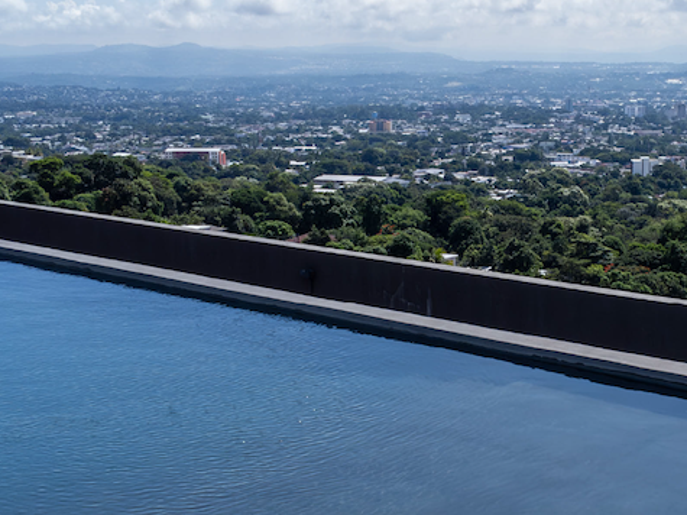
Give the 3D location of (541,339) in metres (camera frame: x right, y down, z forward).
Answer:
(1.32, 0.55, 6.83)

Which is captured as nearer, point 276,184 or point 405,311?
point 405,311

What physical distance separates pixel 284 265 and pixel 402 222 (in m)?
39.9

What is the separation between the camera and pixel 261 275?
8812 mm

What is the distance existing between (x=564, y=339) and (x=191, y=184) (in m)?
37.4

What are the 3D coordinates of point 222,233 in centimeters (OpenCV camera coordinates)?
(-105, -20, 956)

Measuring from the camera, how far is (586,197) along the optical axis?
7226 cm

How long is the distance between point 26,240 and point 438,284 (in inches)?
217

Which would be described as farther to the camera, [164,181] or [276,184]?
[276,184]

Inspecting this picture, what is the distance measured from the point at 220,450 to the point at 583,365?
2323mm

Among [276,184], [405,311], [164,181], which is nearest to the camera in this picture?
[405,311]

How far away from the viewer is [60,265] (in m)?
10.5

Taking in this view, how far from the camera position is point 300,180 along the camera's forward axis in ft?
241

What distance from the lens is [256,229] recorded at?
3518cm

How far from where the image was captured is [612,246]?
144ft

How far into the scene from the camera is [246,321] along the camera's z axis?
27.2 feet

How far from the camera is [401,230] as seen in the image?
43974 mm

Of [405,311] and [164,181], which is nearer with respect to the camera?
[405,311]

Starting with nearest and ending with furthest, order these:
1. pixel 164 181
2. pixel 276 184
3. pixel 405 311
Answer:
pixel 405 311 → pixel 164 181 → pixel 276 184

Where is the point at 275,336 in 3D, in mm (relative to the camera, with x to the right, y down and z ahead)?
(-487, 590, 7882)

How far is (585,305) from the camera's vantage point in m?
6.61

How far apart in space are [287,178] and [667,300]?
57749 millimetres

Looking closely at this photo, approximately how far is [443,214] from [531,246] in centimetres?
1362
